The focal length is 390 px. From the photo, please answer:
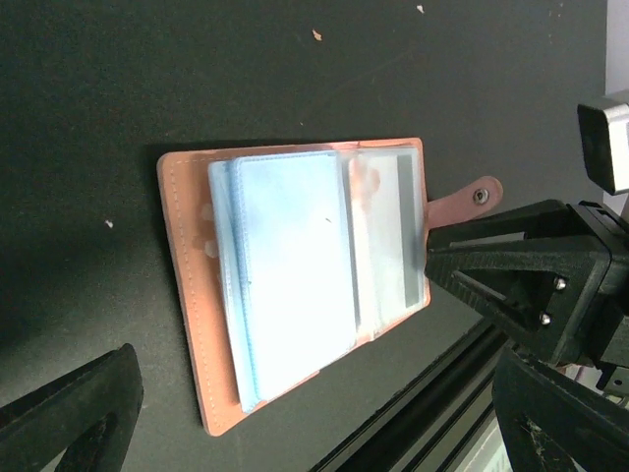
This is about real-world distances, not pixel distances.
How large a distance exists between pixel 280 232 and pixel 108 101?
71mm

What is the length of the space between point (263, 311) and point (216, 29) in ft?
0.342

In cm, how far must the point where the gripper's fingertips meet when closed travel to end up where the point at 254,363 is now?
5.5

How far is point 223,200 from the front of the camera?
5.11 inches

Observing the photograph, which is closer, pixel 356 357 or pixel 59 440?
pixel 59 440

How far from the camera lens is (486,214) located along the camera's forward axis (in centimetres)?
30.4

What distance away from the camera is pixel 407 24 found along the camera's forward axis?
0.217 metres

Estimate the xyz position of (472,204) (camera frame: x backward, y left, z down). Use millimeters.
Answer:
(-219, -89, -20)

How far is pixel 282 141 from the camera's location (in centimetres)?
16.2

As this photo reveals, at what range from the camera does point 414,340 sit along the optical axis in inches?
9.53

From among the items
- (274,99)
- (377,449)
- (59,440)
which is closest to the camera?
(59,440)

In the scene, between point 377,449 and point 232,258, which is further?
point 377,449

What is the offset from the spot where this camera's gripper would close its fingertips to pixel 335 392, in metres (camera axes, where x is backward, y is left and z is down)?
(-0.099, -0.009, 0.044)

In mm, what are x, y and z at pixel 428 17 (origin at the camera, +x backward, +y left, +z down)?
(-231, -68, -134)

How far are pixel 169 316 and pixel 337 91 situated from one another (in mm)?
124

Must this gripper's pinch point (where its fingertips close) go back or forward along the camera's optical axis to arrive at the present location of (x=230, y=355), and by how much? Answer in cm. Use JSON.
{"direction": "forward", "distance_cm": 4.7}

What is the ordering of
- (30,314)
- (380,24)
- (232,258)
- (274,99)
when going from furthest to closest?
(380,24), (274,99), (232,258), (30,314)

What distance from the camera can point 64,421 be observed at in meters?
0.068

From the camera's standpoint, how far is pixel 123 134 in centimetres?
11.9

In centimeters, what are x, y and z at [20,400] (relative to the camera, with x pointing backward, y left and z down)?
(-6.6, 5.1, 2.8)

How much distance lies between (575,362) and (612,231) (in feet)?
0.224

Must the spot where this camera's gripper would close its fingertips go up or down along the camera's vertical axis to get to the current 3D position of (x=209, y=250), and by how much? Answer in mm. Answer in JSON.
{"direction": "up", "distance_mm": 29}

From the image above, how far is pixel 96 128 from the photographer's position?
0.374 feet

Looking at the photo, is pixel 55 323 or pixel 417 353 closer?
pixel 55 323

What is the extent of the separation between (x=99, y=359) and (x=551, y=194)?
457mm

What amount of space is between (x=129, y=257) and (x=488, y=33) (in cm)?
29.9

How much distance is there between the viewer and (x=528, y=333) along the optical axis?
0.195 metres
